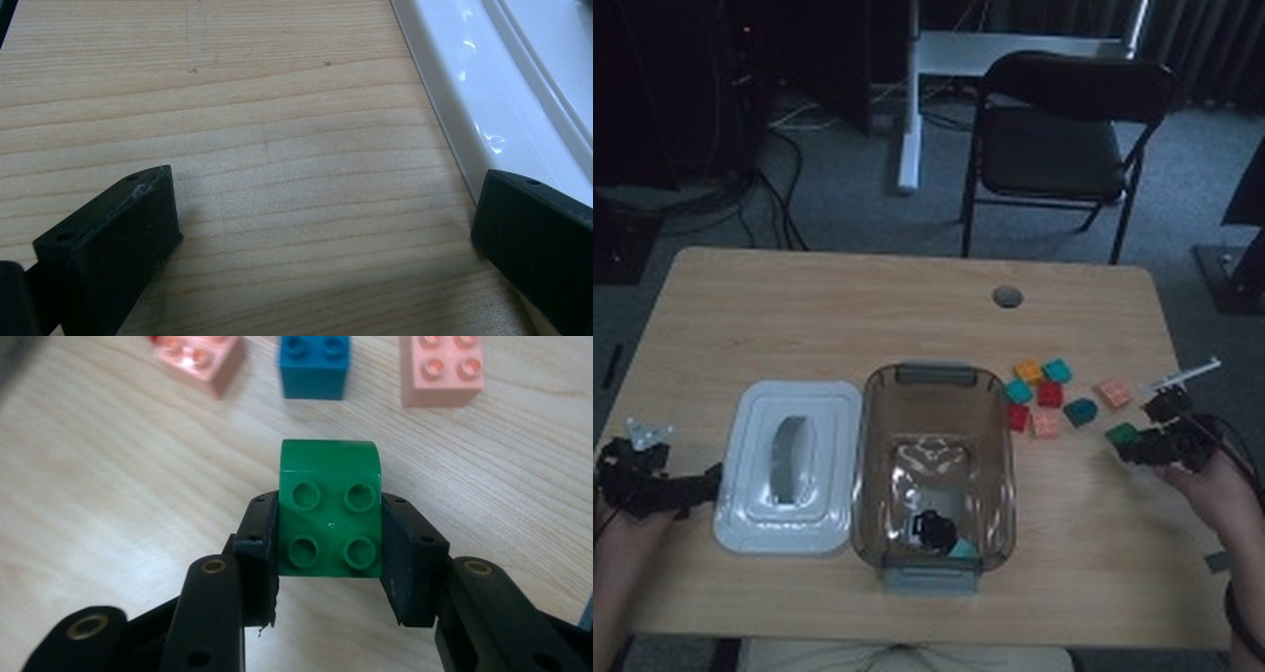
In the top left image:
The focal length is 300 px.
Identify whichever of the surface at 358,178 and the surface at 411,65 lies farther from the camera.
The surface at 411,65.

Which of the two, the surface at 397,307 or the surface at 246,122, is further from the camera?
The surface at 246,122.

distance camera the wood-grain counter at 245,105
12 cm.

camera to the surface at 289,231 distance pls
10 cm.

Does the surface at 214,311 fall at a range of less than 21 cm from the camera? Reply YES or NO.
YES.

